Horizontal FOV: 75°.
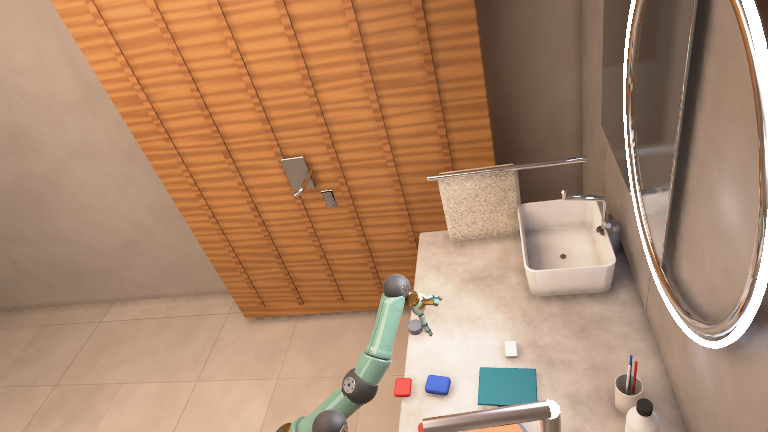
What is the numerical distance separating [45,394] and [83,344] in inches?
14.52

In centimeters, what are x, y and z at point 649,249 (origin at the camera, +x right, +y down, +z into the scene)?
(65.8, 8.3, 125.1)

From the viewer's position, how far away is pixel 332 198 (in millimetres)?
2442

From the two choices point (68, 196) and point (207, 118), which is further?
point (68, 196)

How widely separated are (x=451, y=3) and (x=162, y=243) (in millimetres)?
2329

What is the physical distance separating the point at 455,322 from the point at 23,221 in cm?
299.2

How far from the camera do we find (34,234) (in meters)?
3.282

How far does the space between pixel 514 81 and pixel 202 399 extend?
2.299m

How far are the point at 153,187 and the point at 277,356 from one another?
119.8 cm

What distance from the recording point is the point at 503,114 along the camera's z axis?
233.4 centimetres

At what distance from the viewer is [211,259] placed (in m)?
2.840

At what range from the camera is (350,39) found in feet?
6.381

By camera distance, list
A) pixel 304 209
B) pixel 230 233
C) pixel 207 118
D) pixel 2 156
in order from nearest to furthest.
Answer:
pixel 207 118, pixel 304 209, pixel 230 233, pixel 2 156

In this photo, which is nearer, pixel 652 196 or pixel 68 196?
pixel 652 196

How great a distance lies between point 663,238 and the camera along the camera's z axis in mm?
1147

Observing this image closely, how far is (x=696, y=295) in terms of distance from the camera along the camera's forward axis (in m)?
1.058

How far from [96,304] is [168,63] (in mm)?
2336

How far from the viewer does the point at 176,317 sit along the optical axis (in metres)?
3.342

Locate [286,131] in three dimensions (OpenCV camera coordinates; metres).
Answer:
(-0.433, -0.375, 2.244)

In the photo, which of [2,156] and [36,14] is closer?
[36,14]

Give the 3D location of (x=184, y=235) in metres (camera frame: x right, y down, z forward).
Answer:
(-1.228, 0.120, 3.110)

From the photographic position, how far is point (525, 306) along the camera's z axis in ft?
5.350

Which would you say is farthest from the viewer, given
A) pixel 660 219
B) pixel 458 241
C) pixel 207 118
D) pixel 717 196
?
pixel 207 118
